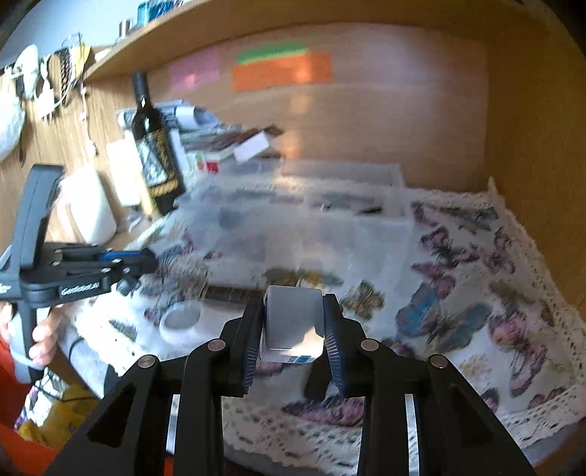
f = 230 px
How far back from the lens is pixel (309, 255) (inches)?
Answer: 10.2
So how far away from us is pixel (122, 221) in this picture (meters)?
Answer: 0.420
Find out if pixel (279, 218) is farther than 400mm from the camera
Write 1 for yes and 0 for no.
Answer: 0
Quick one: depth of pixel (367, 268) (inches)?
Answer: 8.7
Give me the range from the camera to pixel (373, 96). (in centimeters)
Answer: 35.3
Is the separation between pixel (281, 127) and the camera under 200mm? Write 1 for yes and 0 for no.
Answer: 0
